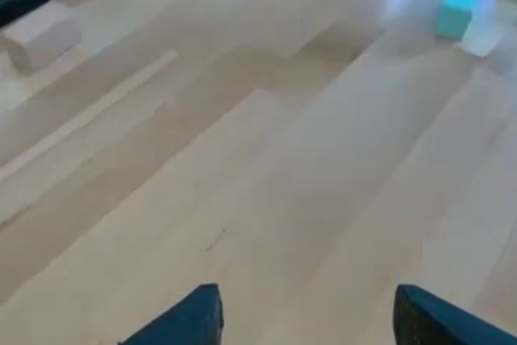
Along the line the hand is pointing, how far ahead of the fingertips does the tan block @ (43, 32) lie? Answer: 362 millimeters
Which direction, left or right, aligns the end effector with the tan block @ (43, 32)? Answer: left
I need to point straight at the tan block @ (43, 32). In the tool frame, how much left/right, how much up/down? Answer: 196 millimeters to the left; 68 millimeters up
